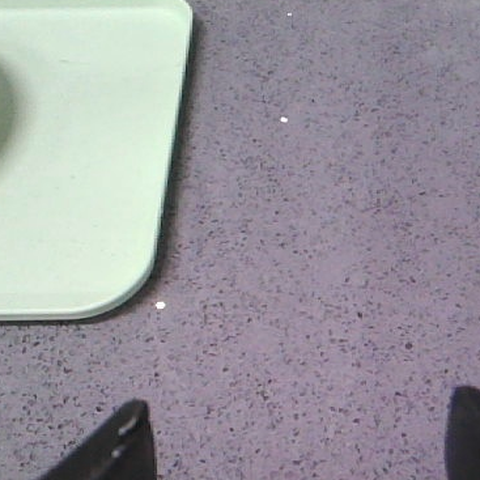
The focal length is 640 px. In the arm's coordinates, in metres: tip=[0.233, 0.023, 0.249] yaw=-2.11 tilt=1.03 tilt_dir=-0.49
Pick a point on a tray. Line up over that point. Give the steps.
Tray: pixel (39, 229)
Going straight down, the gripper lands: below the image
Offset right in the image: about -0.146 m
Offset up in the image: about 0.175 m
Image right, in the arm's axes = (cos(yaw), sin(yaw)) = (cos(-2.11), sin(-2.11)) = (-0.513, -0.858)
Image up, in the arm's axes = (-sin(yaw), cos(yaw)) = (0.858, -0.513)
Move = offset right * image right + offset up * image up = -0.146 * (-0.513, -0.858) + 0.175 * (0.858, -0.513) = (0.225, 0.035) m
Goal = tip + move = (0.233, 0.023) + (0.225, 0.035) = (0.458, 0.058) m
Length of the move = sqrt(0.225^2 + 0.035^2) = 0.228 m
Lined up before moving (within 0.02 m)? 0.228 >= 0.02, so no
